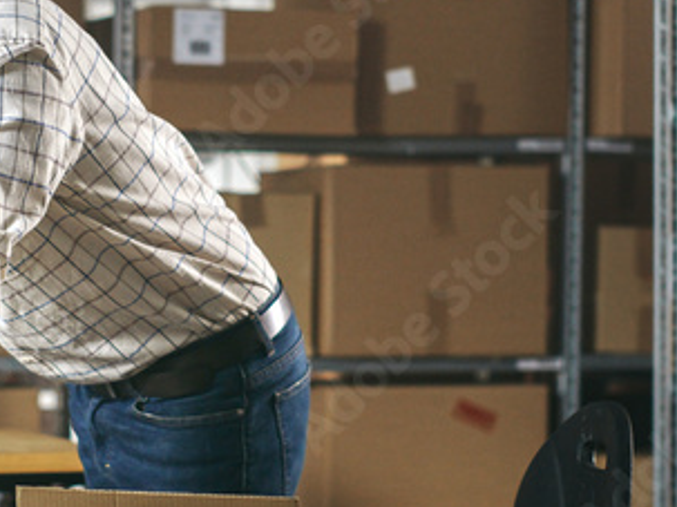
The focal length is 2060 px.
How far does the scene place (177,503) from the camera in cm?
201

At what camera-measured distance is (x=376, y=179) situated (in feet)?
13.9

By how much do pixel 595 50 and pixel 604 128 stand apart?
0.55 ft

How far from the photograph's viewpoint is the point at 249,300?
2.53 meters

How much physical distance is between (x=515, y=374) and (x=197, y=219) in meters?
2.10

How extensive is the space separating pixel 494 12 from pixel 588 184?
0.46m

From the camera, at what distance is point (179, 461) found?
2496 millimetres

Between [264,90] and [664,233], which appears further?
[264,90]

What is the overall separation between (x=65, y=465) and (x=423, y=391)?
123 centimetres

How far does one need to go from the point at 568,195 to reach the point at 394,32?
512mm

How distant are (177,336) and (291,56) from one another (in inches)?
72.0

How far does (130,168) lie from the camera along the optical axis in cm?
240

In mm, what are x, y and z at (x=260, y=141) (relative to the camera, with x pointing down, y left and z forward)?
(-232, 163, 4280)

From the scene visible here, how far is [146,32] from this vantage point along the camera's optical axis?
13.7 feet

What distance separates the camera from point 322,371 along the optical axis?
427 centimetres

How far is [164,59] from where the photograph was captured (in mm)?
4161

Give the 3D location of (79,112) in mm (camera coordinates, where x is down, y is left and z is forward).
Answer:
(-157, 289, 2287)

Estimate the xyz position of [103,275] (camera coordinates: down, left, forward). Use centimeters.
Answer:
(3, 28, 243)

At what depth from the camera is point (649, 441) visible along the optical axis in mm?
4822
